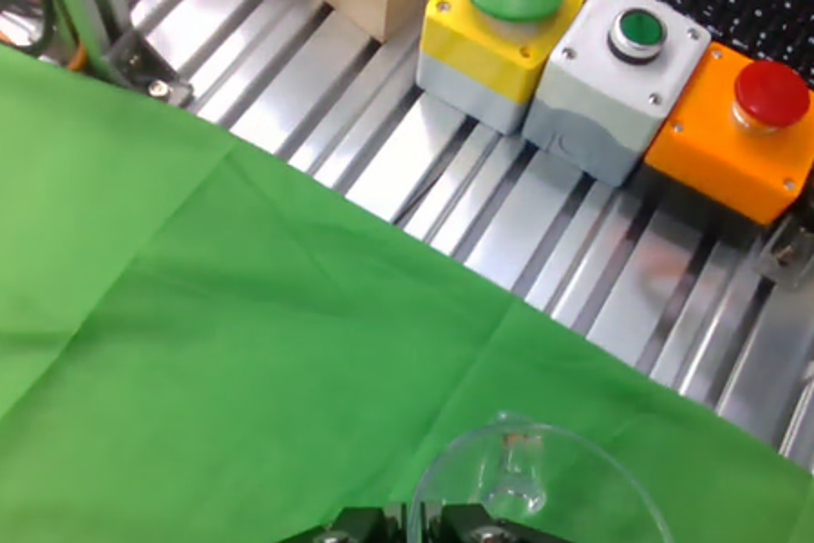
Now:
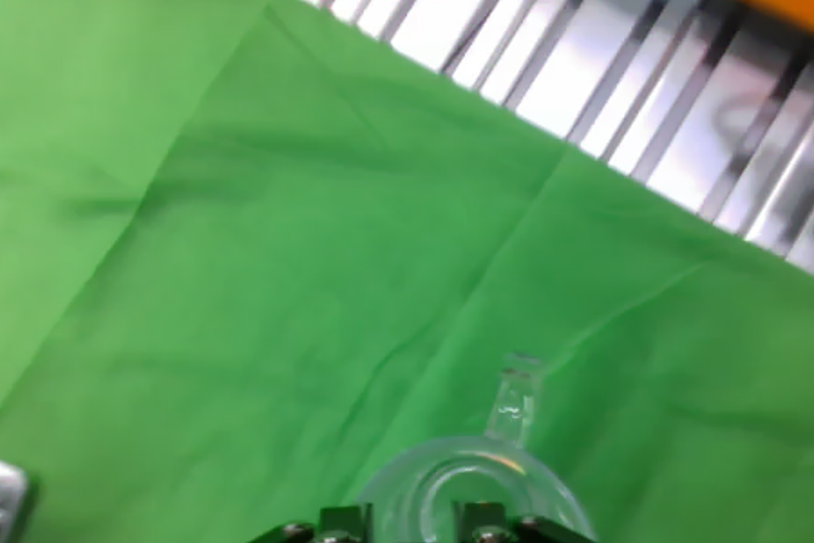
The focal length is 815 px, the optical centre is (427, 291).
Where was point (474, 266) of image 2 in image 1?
[424, 413]
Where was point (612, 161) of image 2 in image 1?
[554, 315]
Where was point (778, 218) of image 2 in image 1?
[704, 377]
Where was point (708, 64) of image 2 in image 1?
[631, 238]
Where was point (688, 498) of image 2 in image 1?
out of view
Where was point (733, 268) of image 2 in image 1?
[670, 421]
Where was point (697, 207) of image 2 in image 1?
[633, 362]
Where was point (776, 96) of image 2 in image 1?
[692, 270]
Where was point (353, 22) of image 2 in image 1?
[310, 175]
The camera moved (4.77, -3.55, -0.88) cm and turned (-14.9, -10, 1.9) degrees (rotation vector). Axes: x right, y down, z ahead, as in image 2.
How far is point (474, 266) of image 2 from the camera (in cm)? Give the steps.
Same point in image 1: (424, 413)
Lens distortion: small
Corrected for the turn = (424, 413) rotated by (14.9, 10, -1.9) degrees = (569, 197)
Parallax in x = 569 - 474 = 95 px
Pixels from centre = 569 - 427 = 142 px
Depth = (focal length * move right - pixels from centre * move ahead) / parallax = (815 * 4.77 - 142 * (-0.88)) / 95 = (3887.55 - (-124.96)) / 95 = 4012.51 / 95 = 42.2 cm
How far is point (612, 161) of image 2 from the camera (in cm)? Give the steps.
Same point in image 1: (554, 315)
Lens distortion: small
Corrected for the turn = (554, 315) rotated by (14.9, 10, -1.9) degrees = (709, 88)
Parallax in x = 709 - 612 = 97 px
Pixels from centre = 709 - 427 = 282 px
Depth = (focal length * move right - pixels from centre * move ahead) / parallax = (815 * 4.77 - 282 * (-0.88)) / 97 = (3887.55 - (-248.16)) / 97 = 4135.71 / 97 = 42.6 cm
